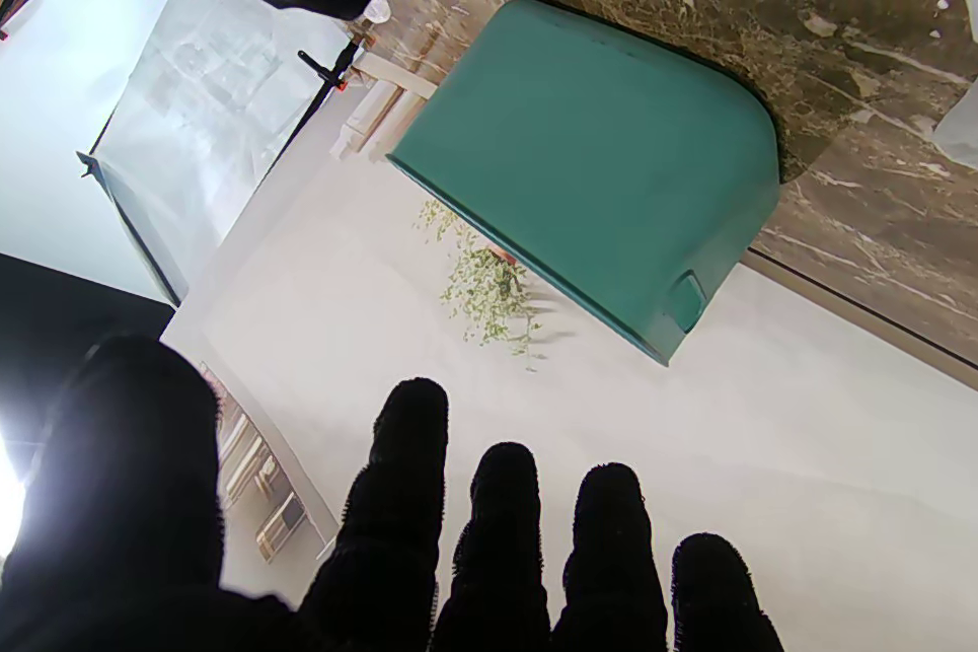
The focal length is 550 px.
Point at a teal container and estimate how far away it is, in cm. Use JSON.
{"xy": [603, 172], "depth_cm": 31.7}
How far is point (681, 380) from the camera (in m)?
0.634
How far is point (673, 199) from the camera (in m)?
0.302
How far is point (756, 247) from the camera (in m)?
0.543
